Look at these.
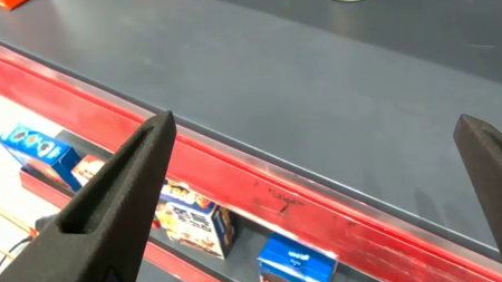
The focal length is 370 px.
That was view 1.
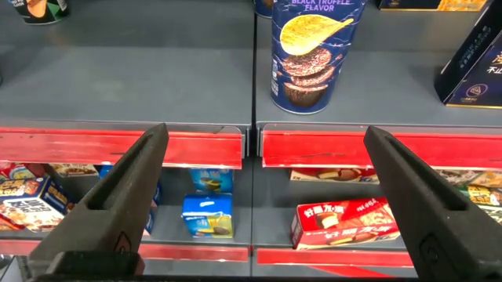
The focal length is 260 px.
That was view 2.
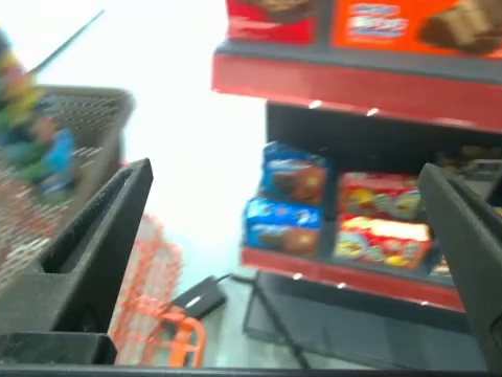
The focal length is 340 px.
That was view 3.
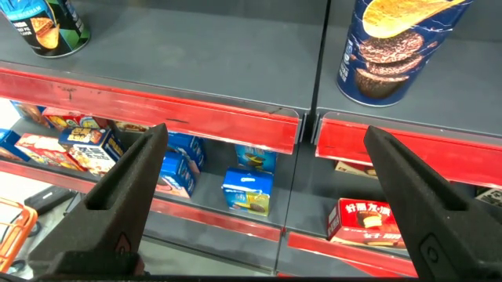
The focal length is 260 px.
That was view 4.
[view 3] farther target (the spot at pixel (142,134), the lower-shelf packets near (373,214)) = The spot at pixel (142,134)
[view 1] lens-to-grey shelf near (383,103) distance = 282 mm
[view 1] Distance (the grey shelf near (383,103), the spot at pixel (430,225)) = 104 mm
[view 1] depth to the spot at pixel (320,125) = 270 mm
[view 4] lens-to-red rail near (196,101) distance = 270 mm
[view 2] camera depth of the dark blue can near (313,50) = 231 mm
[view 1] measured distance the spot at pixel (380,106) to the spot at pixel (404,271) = 123 mm
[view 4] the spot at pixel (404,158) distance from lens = 99 mm
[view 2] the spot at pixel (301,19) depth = 214 mm
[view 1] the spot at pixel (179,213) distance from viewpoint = 557 mm
